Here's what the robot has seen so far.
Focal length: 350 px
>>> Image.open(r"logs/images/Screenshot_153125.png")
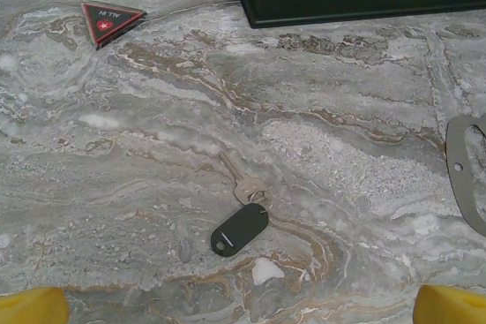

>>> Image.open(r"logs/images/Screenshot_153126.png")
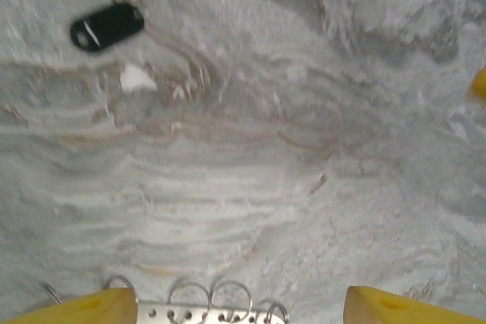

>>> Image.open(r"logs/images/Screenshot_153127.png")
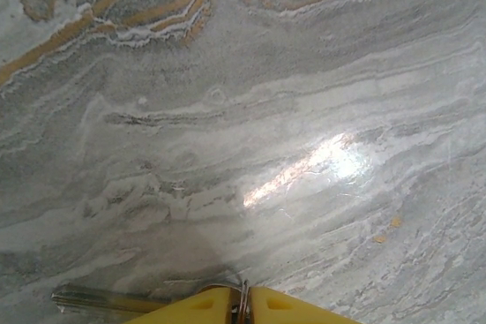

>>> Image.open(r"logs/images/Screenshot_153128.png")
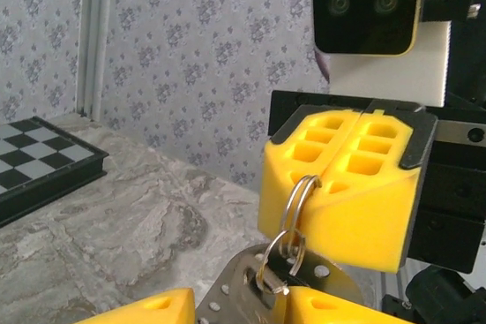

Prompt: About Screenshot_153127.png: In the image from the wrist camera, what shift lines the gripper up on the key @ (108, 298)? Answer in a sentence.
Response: For a straight-on approach to the key @ (108, 298), shift the end effector 3.3 centimetres to the left and 0.6 centimetres up.

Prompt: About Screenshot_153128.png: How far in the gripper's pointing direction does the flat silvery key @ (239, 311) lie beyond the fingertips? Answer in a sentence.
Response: Looking down the gripper's axis, the fingertips are behind the flat silvery key @ (239, 311) by 0.7 centimetres.

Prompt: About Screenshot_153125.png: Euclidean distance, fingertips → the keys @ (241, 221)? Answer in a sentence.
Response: Measured at the fingertips, my distance to the keys @ (241, 221) is 15.7 centimetres.

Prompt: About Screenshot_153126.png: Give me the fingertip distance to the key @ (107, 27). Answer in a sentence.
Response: The distance separating the key @ (107, 27) from the fingertips is 18.2 centimetres.

